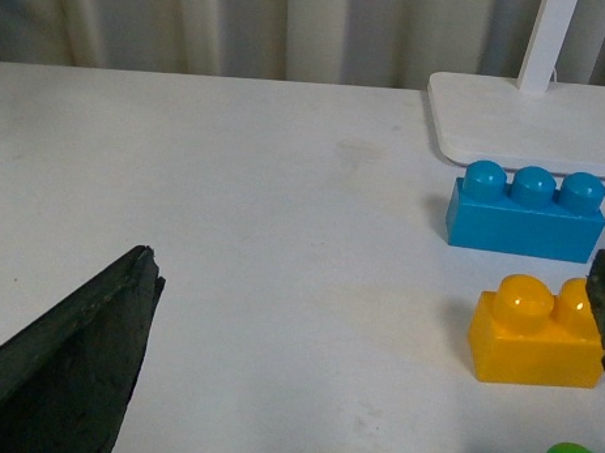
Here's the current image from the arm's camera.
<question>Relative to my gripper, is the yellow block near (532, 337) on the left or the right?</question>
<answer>right</answer>
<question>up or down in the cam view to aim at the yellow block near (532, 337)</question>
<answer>down</answer>
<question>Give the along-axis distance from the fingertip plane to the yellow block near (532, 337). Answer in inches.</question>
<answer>3.9 inches</answer>
